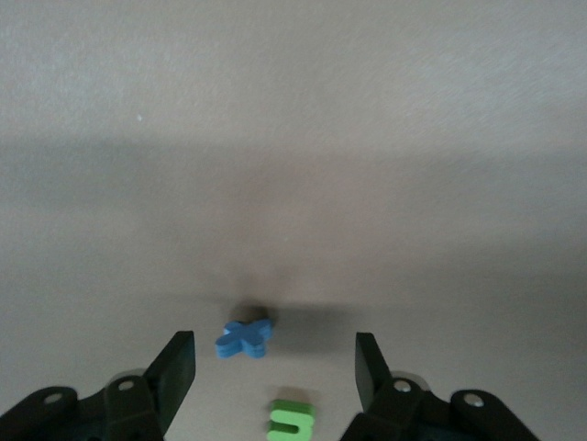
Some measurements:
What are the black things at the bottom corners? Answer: Gripper fingers
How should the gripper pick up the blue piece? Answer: Pinch it gently by its sides
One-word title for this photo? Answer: Gripper
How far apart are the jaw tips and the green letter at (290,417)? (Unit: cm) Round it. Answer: 5
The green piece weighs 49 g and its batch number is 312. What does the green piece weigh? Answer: 49 g
